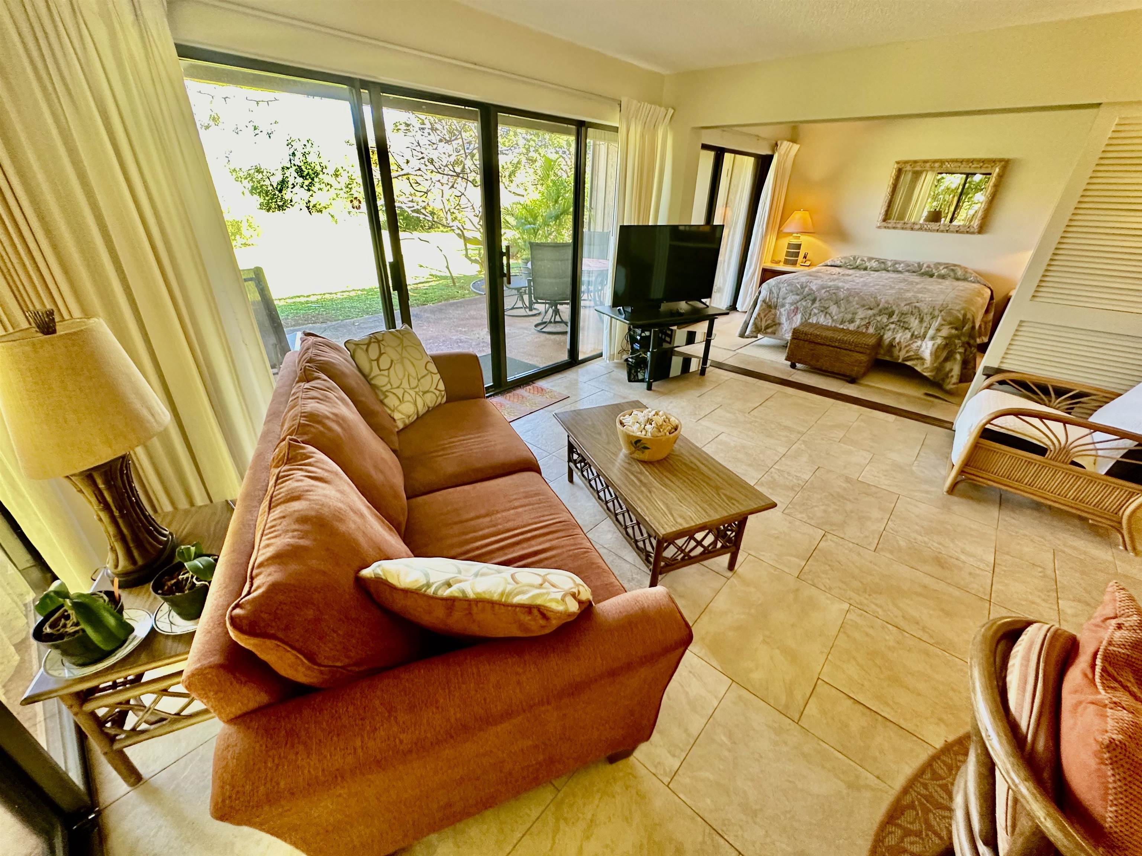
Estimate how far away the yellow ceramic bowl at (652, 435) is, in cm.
182.5
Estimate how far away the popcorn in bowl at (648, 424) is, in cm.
182.7
